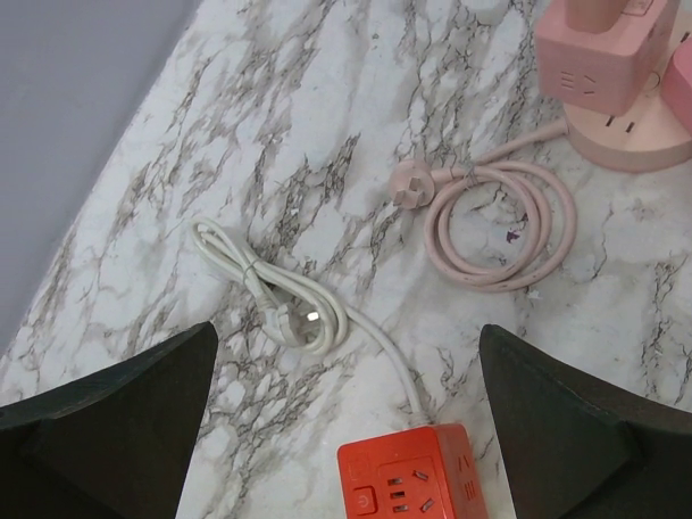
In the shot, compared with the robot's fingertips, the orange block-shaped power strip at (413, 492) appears lower.
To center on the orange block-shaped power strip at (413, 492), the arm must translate right.
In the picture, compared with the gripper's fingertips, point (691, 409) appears lower.
